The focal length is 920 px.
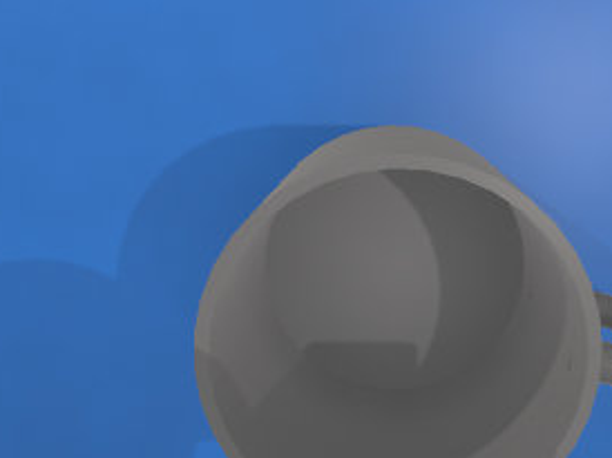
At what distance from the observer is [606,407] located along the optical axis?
29.5 centimetres

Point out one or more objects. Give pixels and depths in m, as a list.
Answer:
- mug (409, 340): 0.293 m

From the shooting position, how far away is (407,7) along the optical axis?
11.02 inches

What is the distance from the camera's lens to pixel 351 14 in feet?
0.924

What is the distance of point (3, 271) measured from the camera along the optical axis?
30.4 centimetres

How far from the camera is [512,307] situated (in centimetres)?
28.8
